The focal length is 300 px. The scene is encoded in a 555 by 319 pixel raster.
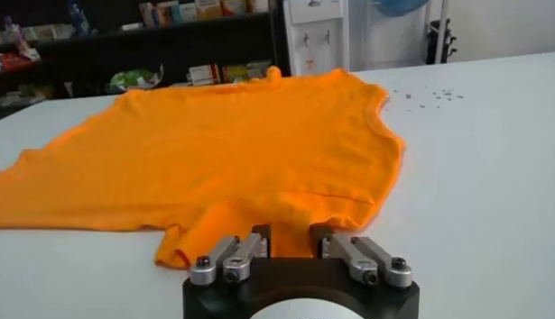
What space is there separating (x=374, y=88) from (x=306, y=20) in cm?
107.2

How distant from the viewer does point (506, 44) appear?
1699 mm

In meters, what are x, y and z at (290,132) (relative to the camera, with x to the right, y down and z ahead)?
(0.017, -0.038, 0.410)

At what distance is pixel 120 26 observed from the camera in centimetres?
190.9

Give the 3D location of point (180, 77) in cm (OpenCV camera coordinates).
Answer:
(-66.5, -56.2, 202.9)

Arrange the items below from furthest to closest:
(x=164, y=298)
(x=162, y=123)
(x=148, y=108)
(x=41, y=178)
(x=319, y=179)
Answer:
1. (x=148, y=108)
2. (x=162, y=123)
3. (x=41, y=178)
4. (x=319, y=179)
5. (x=164, y=298)

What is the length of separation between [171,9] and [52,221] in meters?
1.776

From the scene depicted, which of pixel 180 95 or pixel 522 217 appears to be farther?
pixel 180 95

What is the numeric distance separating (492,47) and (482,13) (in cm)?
21.3

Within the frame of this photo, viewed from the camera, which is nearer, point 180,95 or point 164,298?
point 164,298

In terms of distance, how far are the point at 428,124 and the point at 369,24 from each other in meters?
1.545

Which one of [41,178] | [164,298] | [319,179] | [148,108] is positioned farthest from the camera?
[148,108]

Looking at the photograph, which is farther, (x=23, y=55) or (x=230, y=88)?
(x=23, y=55)

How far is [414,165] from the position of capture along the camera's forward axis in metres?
0.307

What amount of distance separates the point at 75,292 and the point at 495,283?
0.304 m

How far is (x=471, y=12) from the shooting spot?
5.362 ft

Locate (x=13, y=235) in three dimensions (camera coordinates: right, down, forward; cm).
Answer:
(-27.4, 7.9, 30.4)

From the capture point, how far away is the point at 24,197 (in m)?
0.360

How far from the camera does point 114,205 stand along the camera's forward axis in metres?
0.317

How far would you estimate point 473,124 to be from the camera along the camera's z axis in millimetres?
358

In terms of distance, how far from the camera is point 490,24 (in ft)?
5.429

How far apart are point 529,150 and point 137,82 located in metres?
1.926

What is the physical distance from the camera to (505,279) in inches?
7.47
